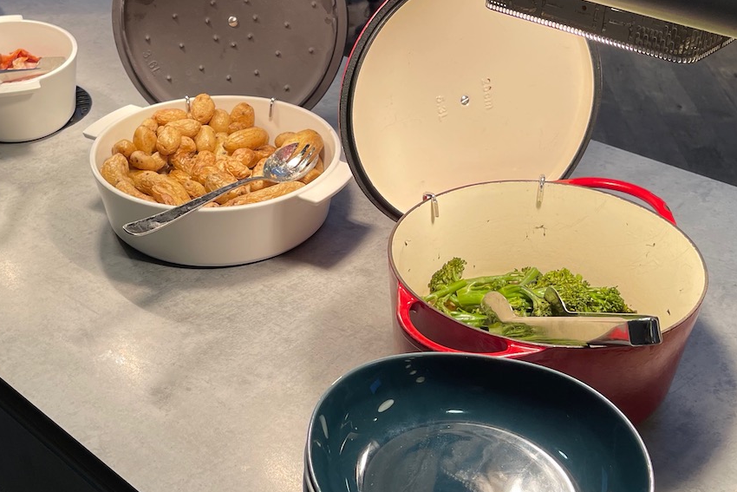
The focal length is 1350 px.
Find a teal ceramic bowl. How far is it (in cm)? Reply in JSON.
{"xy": [478, 473], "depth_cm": 105.1}
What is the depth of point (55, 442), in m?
1.244
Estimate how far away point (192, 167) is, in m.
1.463
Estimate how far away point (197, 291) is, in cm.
138.8
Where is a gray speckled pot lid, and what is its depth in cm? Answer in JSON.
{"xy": [226, 16], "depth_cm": 163.0}
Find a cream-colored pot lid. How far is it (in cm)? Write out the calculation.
Location: (460, 94)
Edge pixels: (341, 107), (598, 78)
Span in pixels = √((598 − 341)² + (107 − 78)²) = 259 px
Physical span ≈ 26.9 cm
Depth = focal length × physical span ÷ span in pixels = 1350 × 26.9 ÷ 259 = 140.2 cm
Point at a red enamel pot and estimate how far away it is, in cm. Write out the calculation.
Location: (546, 247)
Edge pixels: (393, 237), (697, 307)
Span in pixels = √((697 − 393)² + (307 − 237)²) = 312 px
Physical span ≈ 29.1 cm
Depth = focal length × physical span ÷ span in pixels = 1350 × 29.1 ÷ 312 = 125.9 cm
